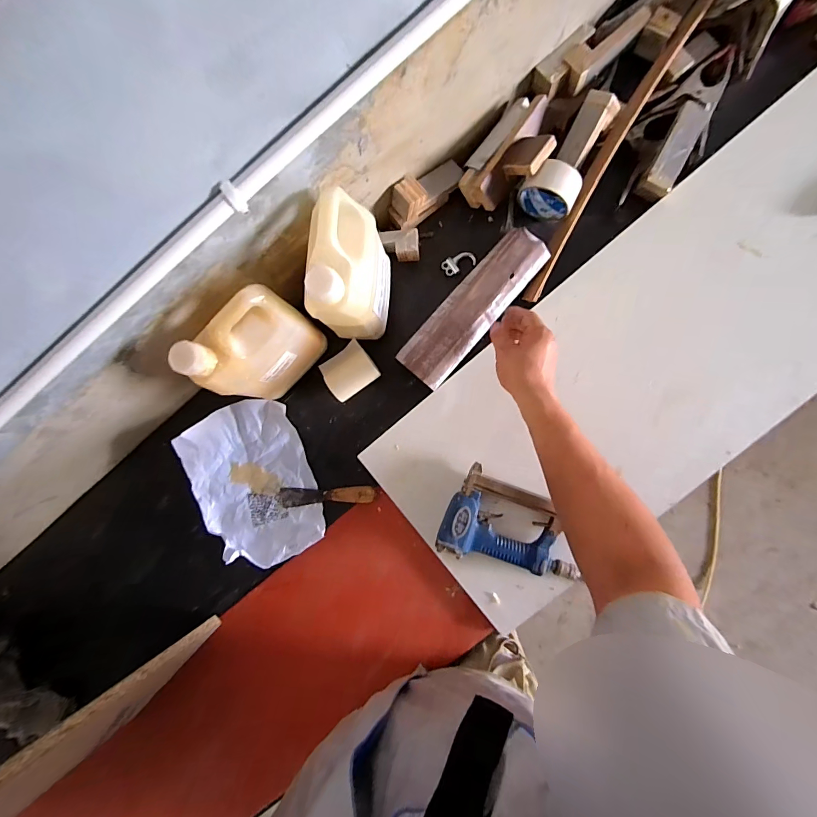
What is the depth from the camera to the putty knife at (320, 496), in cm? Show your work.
Opposite edges: (276, 498), (377, 496)
Physical size across the line of sight ≈ 17.0 cm
Size in the image = √((377 − 276)² + (498 − 496)²) = 101 px
Focal length ≈ 380 px
Depth = focal length × physical size ÷ size in the image = 380 × 17.0 ÷ 101 = 64.0 cm
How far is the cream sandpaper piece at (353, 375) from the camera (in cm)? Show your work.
Opposite edges: (327, 388), (369, 356)
Physical size across the line of sight ≈ 8.8 cm
Size in the image = √((369 − 327)² + (388 − 356)²) = 53 px
Depth = focal length × physical size ÷ size in the image = 380 × 8.8 ÷ 53 = 63.1 cm
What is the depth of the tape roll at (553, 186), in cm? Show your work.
Opposite edges: (563, 161), (534, 219)
Physical size across the line of sight ≈ 10.0 cm
Size in the image = √((563 − 534)² + (219 − 161)²) = 65 px
Depth = focal length × physical size ÷ size in the image = 380 × 10.0 ÷ 65 = 58.5 cm
